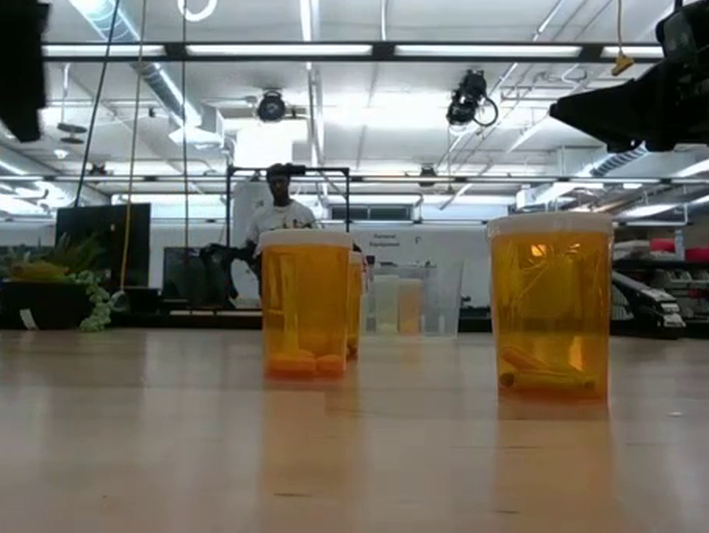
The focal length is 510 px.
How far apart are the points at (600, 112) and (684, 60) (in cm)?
8.4
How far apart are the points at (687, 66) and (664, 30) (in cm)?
4.1
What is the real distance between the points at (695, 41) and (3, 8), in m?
0.464
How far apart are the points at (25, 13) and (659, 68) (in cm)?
41.8
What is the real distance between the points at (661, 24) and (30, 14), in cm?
47.9
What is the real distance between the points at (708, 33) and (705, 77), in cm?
7.9
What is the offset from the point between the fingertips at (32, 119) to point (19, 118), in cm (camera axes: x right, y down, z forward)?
-1.5, -0.5, 1.7
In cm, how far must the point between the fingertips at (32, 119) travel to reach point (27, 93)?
2.6
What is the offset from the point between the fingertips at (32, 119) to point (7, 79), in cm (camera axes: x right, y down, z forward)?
0.6, -0.9, -2.8
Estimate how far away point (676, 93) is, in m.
0.381
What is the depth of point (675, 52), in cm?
42.8
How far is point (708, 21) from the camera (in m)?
0.386
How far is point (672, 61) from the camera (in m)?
0.436
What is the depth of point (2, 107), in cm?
24.0
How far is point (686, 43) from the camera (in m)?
0.409
